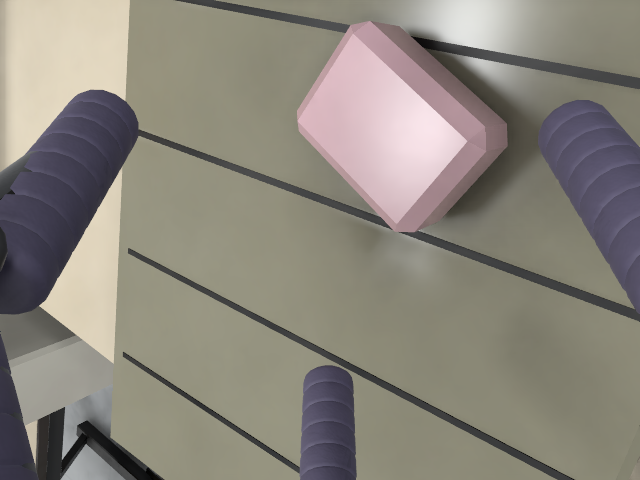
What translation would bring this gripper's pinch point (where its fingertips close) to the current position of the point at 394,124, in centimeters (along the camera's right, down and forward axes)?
(2.0, -3.5, 5.1)

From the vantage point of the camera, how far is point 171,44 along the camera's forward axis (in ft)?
0.883

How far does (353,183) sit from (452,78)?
4.6cm

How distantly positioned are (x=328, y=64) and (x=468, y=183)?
0.198 feet

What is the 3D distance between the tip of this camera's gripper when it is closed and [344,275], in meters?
0.112

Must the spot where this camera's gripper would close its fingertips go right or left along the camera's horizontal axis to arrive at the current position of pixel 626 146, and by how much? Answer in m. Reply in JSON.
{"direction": "right", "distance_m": 0.047}

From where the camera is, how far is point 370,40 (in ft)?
0.596

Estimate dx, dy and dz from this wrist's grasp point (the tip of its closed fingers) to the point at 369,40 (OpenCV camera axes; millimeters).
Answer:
(12, -61, 52)

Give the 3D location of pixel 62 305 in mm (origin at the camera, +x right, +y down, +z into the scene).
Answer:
(-212, 54, 484)

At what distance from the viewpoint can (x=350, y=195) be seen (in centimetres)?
23.1

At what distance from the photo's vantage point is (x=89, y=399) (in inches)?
75.48

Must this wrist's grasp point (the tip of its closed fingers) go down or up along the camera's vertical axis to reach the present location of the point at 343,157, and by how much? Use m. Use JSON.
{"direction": "up", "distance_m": 0.027}

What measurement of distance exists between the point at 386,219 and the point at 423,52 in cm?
5.6

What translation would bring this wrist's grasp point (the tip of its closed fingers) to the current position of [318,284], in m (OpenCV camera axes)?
(-0.004, 0.019, 0.120)

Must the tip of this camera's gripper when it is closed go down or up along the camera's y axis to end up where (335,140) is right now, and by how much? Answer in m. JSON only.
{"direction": "up", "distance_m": 0.033}

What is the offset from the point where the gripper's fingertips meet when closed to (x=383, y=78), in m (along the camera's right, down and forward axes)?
(0.016, -0.049, 0.050)

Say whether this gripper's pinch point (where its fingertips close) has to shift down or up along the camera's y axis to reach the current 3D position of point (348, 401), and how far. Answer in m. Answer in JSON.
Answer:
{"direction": "down", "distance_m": 0.043}

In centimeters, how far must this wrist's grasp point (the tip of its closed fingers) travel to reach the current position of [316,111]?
7.9

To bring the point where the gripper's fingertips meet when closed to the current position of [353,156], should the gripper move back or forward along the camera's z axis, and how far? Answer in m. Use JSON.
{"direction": "forward", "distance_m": 0.062}

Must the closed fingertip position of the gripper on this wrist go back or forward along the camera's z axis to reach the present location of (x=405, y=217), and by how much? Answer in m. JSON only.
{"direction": "forward", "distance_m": 0.056}
